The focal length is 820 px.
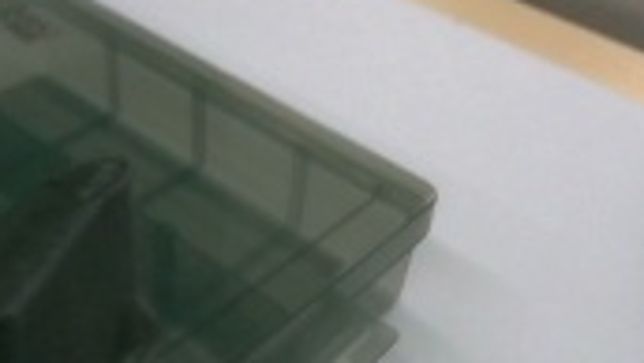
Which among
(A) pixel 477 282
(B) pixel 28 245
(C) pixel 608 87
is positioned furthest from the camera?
(C) pixel 608 87

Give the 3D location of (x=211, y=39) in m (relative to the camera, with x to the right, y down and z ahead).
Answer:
(-0.054, -0.070, 0.399)

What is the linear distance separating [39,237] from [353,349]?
0.144 meters

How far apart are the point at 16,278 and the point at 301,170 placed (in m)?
0.213

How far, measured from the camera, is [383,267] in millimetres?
236

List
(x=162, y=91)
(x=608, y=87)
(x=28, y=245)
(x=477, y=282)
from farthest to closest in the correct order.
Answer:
1. (x=608, y=87)
2. (x=162, y=91)
3. (x=477, y=282)
4. (x=28, y=245)

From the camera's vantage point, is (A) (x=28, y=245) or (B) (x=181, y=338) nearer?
(A) (x=28, y=245)

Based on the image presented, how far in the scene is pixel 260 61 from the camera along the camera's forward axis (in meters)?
0.388

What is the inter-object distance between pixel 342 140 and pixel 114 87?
11.0 cm

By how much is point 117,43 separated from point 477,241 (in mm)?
158

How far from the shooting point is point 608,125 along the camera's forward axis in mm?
377

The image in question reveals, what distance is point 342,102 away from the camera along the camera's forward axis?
1.204 feet

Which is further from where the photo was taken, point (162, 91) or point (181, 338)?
point (162, 91)

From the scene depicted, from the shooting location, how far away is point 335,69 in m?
0.389

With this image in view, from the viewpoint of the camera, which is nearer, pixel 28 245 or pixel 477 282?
pixel 28 245

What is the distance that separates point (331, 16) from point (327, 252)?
234 mm

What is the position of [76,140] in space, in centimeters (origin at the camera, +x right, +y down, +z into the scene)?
(-9.7, -1.6, 32.1)

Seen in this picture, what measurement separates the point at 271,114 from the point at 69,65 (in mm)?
113

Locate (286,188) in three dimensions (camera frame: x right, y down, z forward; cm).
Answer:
(-1.3, 0.2, 29.0)

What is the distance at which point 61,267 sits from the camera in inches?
2.91

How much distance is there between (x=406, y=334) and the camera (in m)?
0.266

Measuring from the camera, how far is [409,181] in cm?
25.4

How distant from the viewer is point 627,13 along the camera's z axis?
6.547ft
